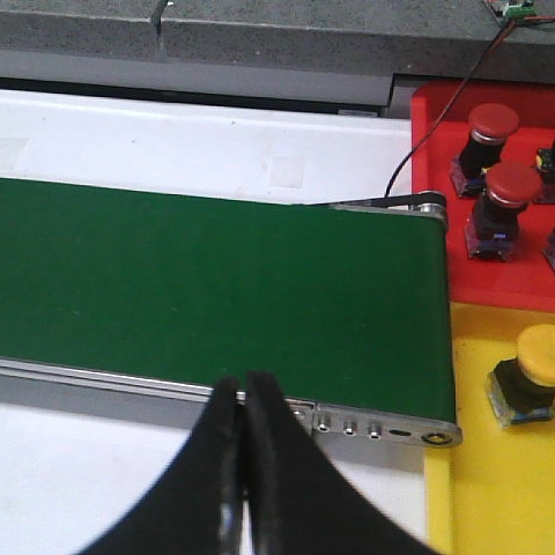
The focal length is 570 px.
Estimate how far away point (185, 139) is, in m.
0.564
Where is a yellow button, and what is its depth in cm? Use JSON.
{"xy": [552, 357], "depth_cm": 32.1}
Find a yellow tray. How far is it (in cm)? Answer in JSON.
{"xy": [526, 490], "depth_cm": 35.2}
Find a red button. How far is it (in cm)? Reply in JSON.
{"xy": [495, 120], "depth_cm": 44.4}
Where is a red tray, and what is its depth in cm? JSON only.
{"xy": [522, 282], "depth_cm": 44.2}
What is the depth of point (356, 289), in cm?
36.5
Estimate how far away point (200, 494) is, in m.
0.073
